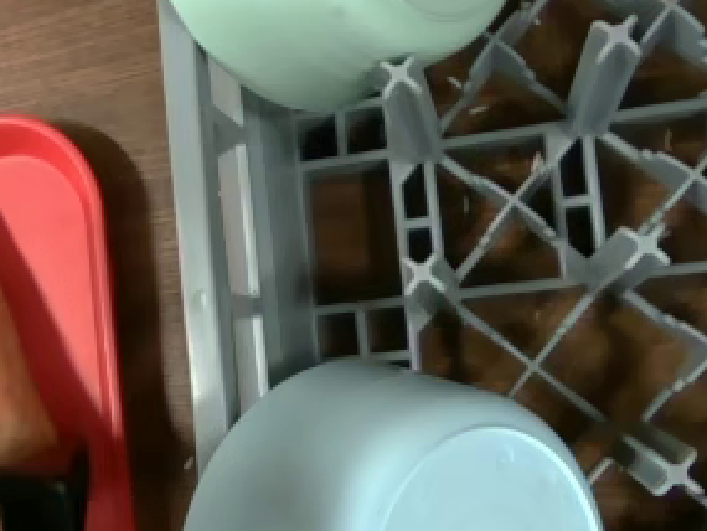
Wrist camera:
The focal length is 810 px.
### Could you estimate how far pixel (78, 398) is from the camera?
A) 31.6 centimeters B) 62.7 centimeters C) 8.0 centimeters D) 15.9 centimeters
A

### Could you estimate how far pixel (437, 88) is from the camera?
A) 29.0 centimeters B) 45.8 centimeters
A

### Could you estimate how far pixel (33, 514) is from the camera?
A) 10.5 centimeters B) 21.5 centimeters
B

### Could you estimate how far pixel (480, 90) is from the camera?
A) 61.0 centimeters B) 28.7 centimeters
B

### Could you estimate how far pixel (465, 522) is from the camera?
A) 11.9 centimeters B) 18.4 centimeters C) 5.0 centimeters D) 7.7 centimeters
B

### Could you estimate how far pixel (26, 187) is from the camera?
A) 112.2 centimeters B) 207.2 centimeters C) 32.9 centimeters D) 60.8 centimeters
C

